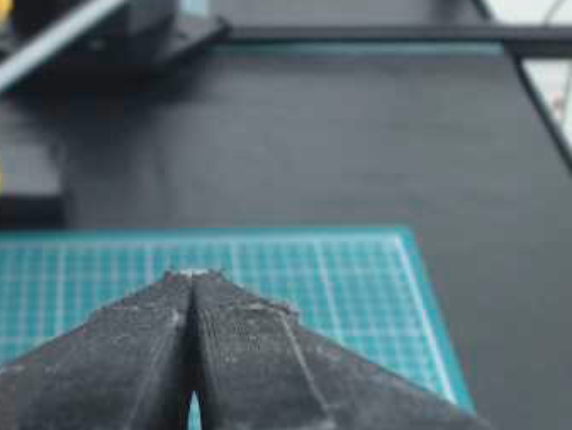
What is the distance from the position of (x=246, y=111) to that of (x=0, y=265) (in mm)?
209

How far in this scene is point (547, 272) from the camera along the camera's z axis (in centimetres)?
59.9

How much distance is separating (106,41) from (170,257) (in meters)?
0.183

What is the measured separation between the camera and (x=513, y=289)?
58.6cm

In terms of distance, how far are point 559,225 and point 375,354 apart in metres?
0.166

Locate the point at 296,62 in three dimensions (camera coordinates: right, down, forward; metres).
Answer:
(0.007, -0.105, 0.747)

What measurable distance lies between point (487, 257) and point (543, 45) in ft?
0.807

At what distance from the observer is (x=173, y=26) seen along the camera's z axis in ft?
2.326

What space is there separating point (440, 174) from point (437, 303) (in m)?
0.117

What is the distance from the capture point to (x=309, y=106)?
705 millimetres

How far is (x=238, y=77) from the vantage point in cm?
72.3

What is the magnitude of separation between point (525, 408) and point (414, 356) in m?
0.057

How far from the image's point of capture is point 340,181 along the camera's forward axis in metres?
0.645

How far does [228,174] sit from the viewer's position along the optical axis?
63.8cm

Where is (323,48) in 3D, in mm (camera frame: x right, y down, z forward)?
(26, -116, 761)

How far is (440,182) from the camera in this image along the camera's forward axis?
25.76 inches

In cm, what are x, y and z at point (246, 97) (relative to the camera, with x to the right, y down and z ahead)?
(-2.5, -7.6, 70.5)

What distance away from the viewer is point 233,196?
2.041ft
